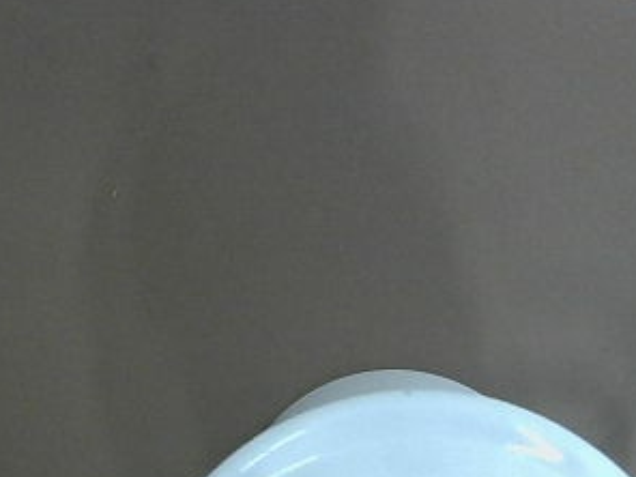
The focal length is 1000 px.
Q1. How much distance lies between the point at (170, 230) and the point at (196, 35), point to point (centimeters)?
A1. around 6.0cm

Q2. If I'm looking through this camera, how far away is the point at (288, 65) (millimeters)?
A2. around 303mm

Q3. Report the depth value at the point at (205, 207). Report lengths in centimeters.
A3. around 30.7cm

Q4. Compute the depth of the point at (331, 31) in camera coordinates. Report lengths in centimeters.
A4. around 30.1cm

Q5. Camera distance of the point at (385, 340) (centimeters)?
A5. around 30.4cm

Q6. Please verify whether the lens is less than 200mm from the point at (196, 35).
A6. no

